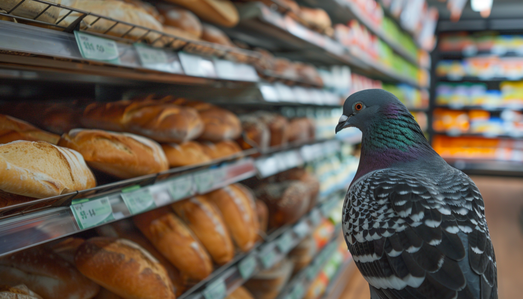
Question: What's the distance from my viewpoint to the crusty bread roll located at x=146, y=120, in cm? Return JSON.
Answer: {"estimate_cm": 79.9}

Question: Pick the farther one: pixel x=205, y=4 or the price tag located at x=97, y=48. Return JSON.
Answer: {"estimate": "pixel x=205, y=4"}

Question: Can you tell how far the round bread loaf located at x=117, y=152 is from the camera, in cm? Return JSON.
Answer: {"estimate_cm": 70.2}

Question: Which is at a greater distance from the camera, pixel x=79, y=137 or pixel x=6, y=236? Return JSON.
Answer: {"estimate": "pixel x=79, y=137"}

